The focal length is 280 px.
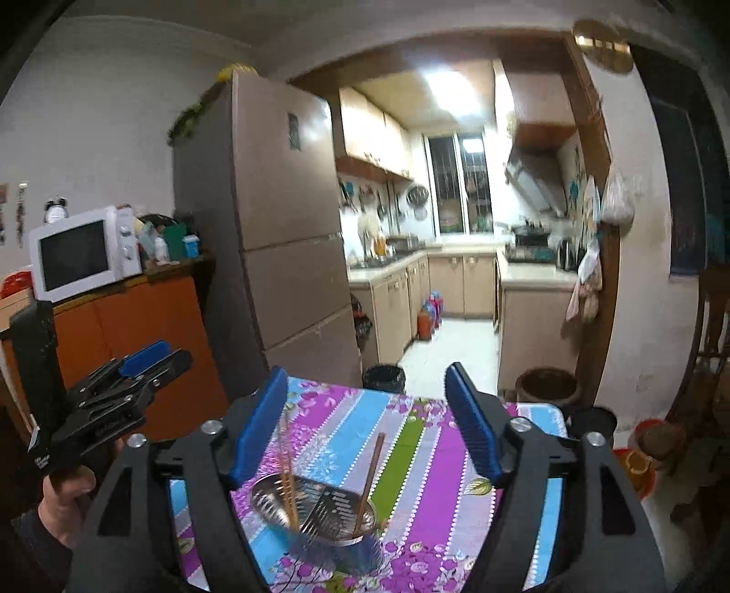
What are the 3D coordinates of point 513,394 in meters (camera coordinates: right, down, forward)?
(0.945, 0.594, 1.549)

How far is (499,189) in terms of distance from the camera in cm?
286.5

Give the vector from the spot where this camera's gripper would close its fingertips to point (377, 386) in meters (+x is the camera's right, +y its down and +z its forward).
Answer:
(0.063, 0.448, 1.441)

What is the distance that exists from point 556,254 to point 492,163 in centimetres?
191.6

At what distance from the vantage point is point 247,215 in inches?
32.55

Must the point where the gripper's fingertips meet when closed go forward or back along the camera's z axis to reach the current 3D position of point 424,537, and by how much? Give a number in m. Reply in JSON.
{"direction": "forward", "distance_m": 0.157}

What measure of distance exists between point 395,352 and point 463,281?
1261 millimetres

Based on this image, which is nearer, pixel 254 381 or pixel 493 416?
pixel 493 416

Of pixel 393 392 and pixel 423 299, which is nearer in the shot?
pixel 393 392

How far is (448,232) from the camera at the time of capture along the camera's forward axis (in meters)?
3.354

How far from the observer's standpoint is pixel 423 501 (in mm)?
352

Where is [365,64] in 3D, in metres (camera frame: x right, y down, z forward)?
(-0.004, -1.293, 1.115)

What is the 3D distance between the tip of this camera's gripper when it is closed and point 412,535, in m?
0.345

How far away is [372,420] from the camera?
574 millimetres

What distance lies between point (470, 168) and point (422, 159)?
602mm

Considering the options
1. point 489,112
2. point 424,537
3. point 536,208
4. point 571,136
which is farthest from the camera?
point 489,112

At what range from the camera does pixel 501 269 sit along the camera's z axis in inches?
66.18

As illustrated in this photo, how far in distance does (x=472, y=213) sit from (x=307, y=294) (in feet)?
9.205

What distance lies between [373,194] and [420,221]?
2.331 feet

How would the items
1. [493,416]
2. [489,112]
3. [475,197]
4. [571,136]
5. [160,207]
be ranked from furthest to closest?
[475,197]
[489,112]
[571,136]
[160,207]
[493,416]

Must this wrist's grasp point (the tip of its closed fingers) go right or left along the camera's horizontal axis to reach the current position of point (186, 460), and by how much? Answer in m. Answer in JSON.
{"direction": "left", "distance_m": 0.052}

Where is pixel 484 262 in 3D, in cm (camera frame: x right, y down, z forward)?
(123.3, -41.0, 273.7)

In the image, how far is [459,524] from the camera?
0.968ft

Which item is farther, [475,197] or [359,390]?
[475,197]

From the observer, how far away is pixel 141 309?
711 millimetres

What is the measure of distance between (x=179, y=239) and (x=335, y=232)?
0.685 metres

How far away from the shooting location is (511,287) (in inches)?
53.80
